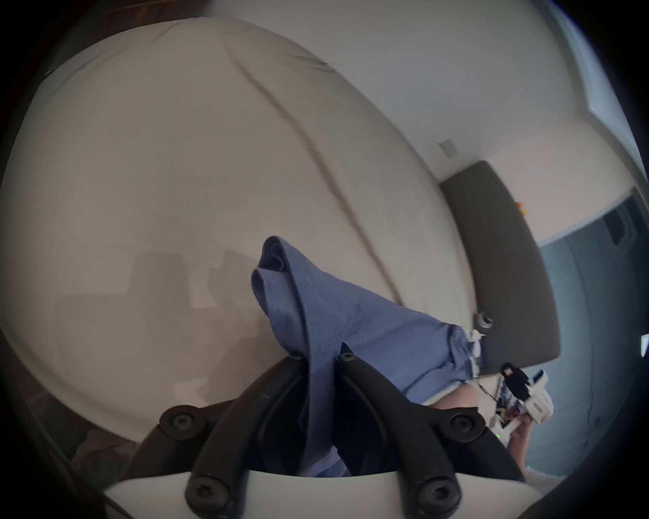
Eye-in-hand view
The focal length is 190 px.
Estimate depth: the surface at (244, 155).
7.9 inches
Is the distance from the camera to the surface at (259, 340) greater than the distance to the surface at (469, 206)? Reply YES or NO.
NO
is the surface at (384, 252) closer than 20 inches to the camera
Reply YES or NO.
YES
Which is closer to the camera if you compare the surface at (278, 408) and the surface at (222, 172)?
the surface at (278, 408)
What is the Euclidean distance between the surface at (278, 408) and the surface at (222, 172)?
8.3 inches
